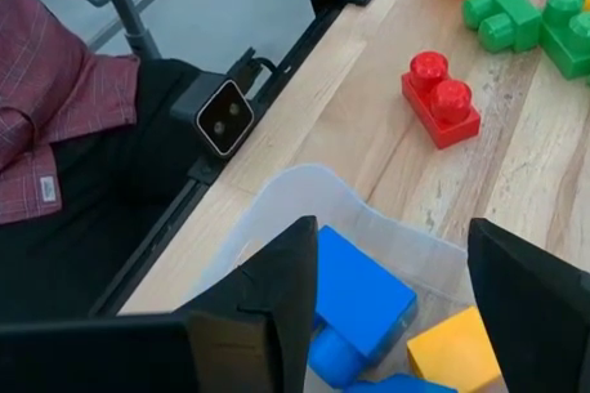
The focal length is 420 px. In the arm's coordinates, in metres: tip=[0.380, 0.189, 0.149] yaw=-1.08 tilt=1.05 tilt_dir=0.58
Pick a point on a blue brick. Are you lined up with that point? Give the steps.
Blue brick: pixel (365, 300)
Where the gripper would land if lowered vertically: (417, 348)
Offset right in the image ≈ -0.024 m
Offset up in the image ≈ 0.022 m
Image right, in the arm's axes = (cos(yaw), sin(yaw)) = (cos(-1.08), sin(-1.08)) = (0.471, -0.882)
Image up, in the arm's axes = (-sin(yaw), cos(yaw)) = (0.882, 0.471)
Move = offset right · image right + offset up · image up = -0.024 · (0.471, -0.882) + 0.022 · (0.882, 0.471) = (0.008, 0.032) m
New position = tip + move = (0.380, 0.189) + (0.008, 0.032) = (0.388, 0.221) m
Length of the move = √(0.008² + 0.032²) = 0.033 m
Lined up (within 0.02 m)? 0.033 ≥ 0.02, so no
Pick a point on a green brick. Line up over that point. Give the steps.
Green brick: pixel (500, 12)
Where the gripper would land if lowered vertically: (417, 348)
Offset right in the image ≈ 0.085 m
Offset up in the image ≈ 0.240 m
Image right, in the arm's axes = (cos(yaw), sin(yaw)) = (cos(-1.08), sin(-1.08)) = (0.471, -0.882)
Image up, in the arm's axes = (-sin(yaw), cos(yaw)) = (0.882, 0.471)
Move = offset right · image right + offset up · image up = 0.085 · (0.471, -0.882) + 0.240 · (0.882, 0.471) = (0.252, 0.038) m
New position = tip + move = (0.380, 0.189) + (0.252, 0.038) = (0.632, 0.227) m
Length of the move = √(0.252² + 0.038²) = 0.255 m
Lined up before moving (within 0.02 m)? 0.255 ≥ 0.02, so no
